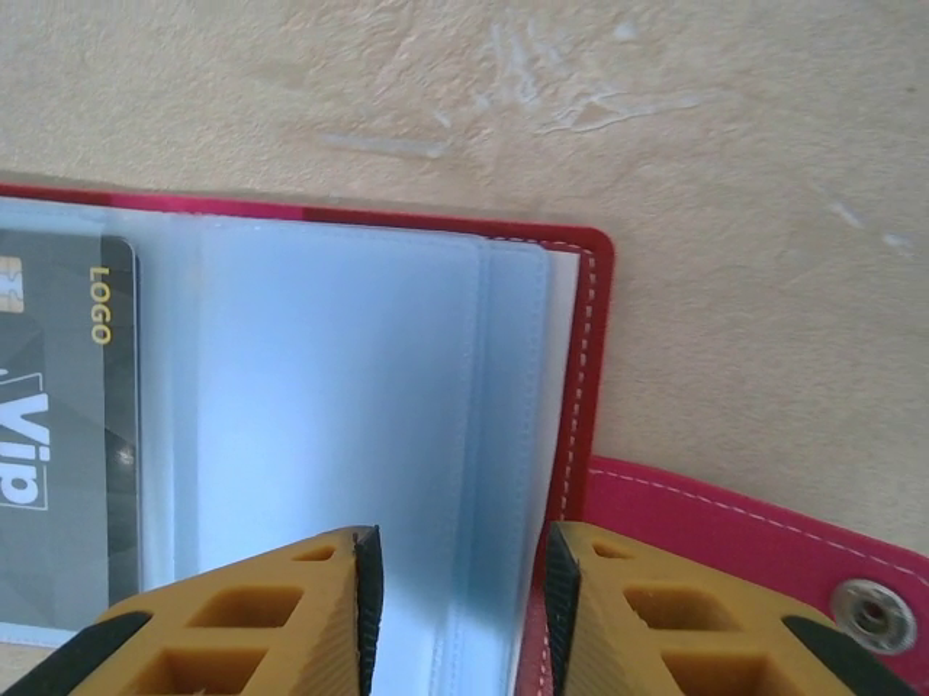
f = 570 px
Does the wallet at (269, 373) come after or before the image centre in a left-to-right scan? before
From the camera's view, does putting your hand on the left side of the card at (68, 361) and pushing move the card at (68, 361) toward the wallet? yes
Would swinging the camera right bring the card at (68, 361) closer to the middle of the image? no
